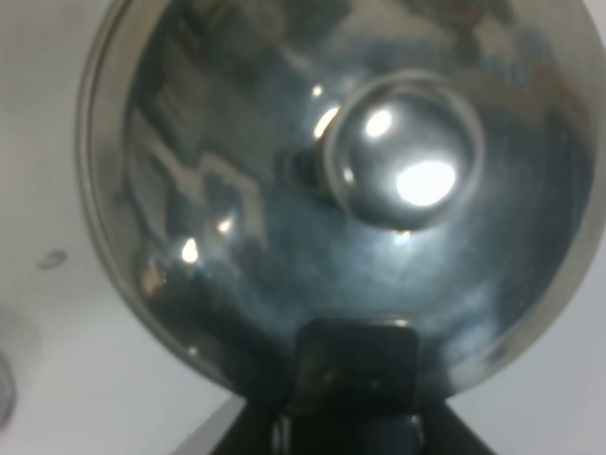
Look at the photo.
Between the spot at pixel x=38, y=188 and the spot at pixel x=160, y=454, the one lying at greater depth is the spot at pixel x=160, y=454.
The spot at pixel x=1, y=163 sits 19.3 cm from the camera.
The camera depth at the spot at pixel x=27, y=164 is 20.0 cm.
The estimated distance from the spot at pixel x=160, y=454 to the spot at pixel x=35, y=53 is 28.2 cm.
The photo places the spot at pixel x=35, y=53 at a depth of 17.7 cm.
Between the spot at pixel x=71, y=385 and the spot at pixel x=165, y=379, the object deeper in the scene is the spot at pixel x=165, y=379.
